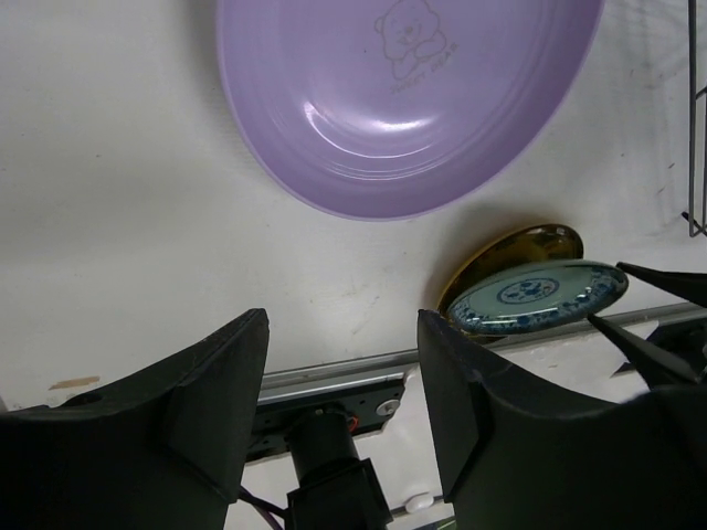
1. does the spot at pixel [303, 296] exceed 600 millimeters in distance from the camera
No.
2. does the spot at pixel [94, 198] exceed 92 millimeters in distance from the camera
Yes.
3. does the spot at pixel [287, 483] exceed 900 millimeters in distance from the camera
No.
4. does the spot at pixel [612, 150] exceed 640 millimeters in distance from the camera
No.
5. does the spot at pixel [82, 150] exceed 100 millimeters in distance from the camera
Yes.
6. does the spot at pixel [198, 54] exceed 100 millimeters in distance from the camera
Yes.
